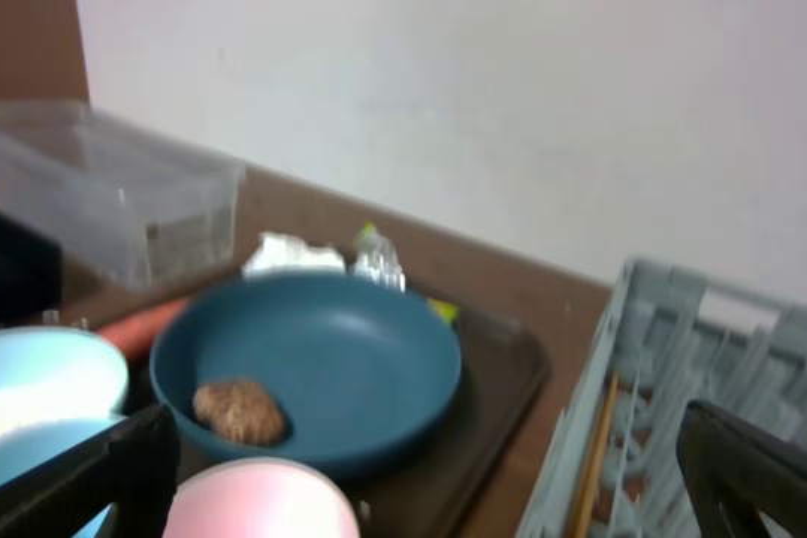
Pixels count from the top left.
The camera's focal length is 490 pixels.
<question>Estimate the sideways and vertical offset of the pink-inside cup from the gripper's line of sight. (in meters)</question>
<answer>left: 0.069; down: 0.088</answer>
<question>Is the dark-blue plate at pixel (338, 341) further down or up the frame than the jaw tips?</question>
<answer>up</answer>
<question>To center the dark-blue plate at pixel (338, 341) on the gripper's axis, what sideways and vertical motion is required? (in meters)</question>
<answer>left: 0.079; down: 0.153</answer>
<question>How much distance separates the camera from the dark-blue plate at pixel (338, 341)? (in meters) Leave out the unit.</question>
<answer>0.403</answer>
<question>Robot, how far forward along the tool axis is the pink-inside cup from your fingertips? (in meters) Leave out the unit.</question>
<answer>0.060</answer>
